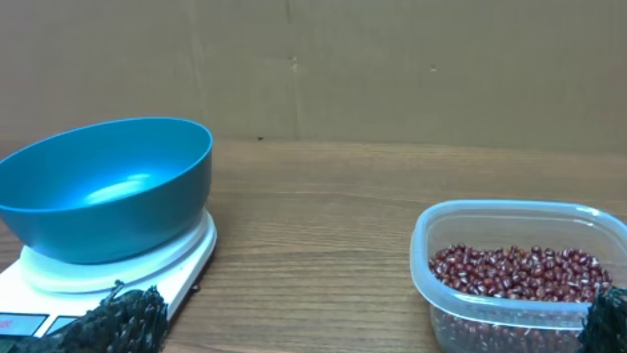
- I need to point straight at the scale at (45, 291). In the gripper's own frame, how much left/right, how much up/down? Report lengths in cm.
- Left: 24.9 cm, down: 15.4 cm
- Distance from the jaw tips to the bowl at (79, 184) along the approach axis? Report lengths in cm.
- 28.1 cm
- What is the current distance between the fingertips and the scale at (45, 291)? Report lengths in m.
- 0.341 m
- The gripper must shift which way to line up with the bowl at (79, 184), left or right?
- Left
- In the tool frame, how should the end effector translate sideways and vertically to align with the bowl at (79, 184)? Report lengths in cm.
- Left: 28.3 cm, down: 12.1 cm
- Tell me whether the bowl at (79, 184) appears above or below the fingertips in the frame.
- Above
